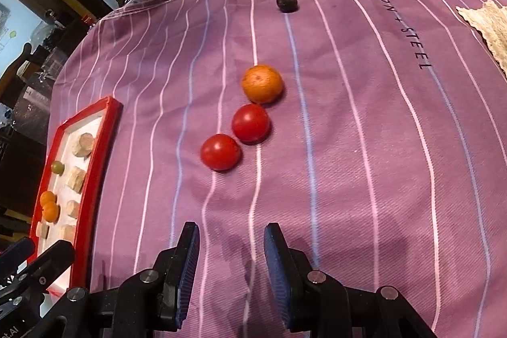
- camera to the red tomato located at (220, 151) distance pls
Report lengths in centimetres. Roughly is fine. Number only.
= 20
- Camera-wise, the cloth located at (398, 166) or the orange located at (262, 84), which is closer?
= cloth
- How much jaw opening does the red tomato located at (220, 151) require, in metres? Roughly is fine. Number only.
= 0.03
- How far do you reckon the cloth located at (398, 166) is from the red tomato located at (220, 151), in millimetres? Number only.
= 138
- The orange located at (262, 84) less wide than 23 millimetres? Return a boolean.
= false
